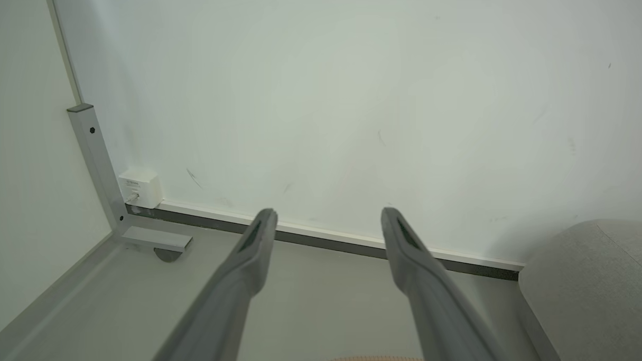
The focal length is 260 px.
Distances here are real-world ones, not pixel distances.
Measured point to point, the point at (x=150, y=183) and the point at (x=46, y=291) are 12.5 inches apart.
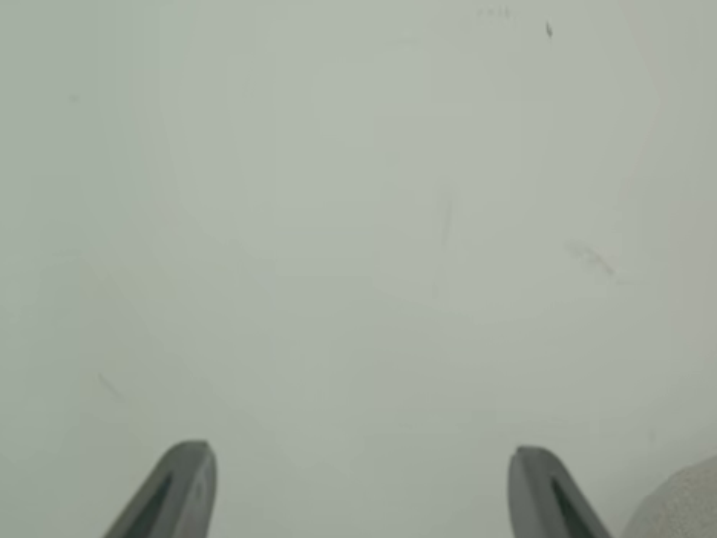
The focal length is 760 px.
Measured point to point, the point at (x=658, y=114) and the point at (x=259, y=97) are 11.3 inches apart.
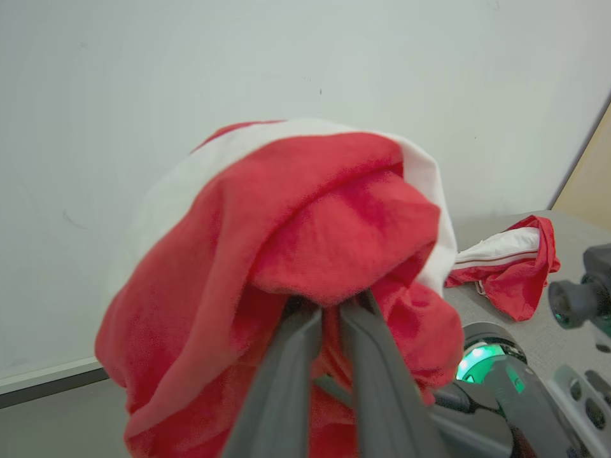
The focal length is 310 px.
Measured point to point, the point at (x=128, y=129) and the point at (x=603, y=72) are 64.6 inches apart.
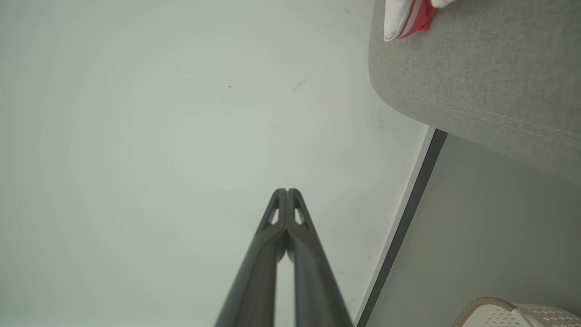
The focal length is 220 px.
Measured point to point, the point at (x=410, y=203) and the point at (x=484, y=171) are 9.5 inches apart.
